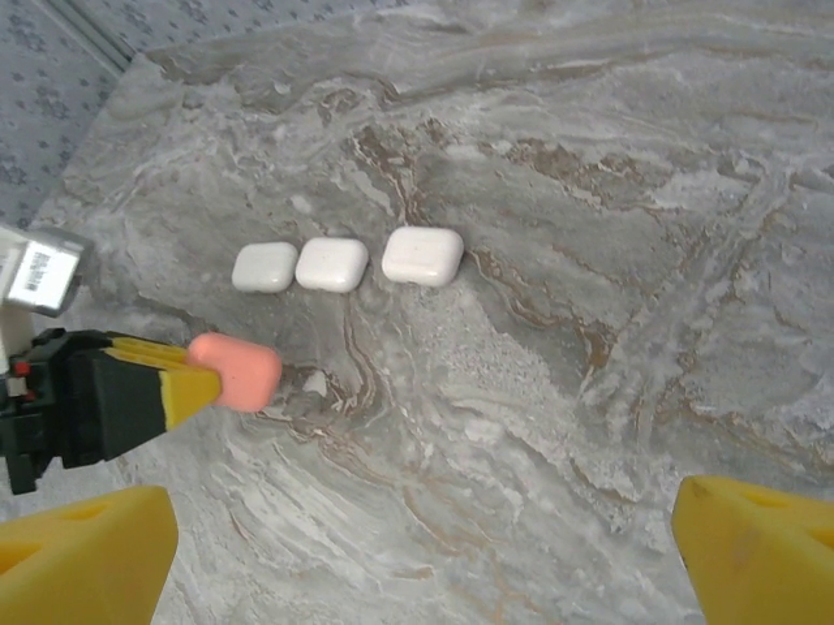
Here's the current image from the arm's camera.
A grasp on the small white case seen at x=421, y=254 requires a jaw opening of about 5.9 centimeters.
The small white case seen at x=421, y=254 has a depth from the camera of 36.5 centimeters.
